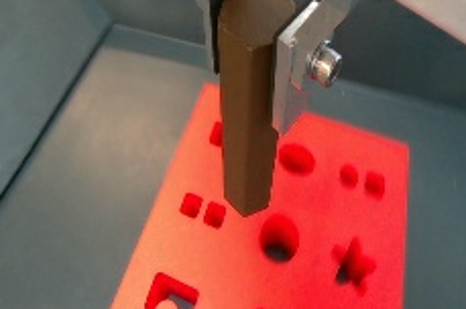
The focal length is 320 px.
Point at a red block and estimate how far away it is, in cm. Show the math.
Location: (300, 301)
Opposite edges: (146, 226), (402, 301)
Size in the image = sqrt((402 - 146)^2 + (301 - 226)^2) = 267 px
Real size: about 22.9 cm
Depth = focal length * real size / size in the image = 320 * 22.9 / 267 = 27.4 cm
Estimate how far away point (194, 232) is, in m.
0.295
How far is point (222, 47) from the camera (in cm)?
12.6
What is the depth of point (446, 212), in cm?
35.0
